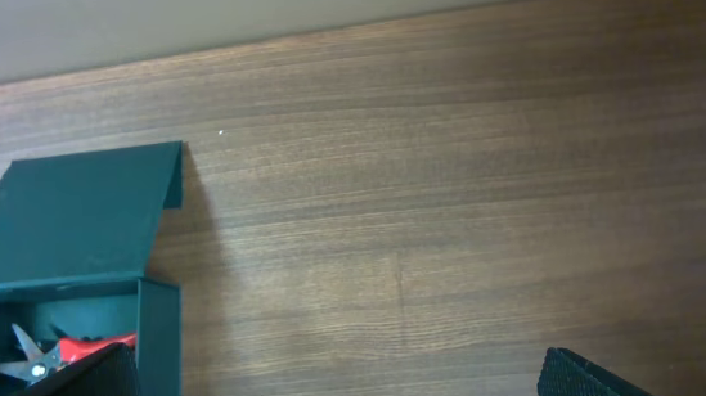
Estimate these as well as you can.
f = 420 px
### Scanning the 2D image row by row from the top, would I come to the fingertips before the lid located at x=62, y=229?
no

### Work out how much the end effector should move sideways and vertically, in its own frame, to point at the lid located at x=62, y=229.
26.9 centimetres to the left; 10.9 centimetres down

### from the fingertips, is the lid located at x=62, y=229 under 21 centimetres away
no

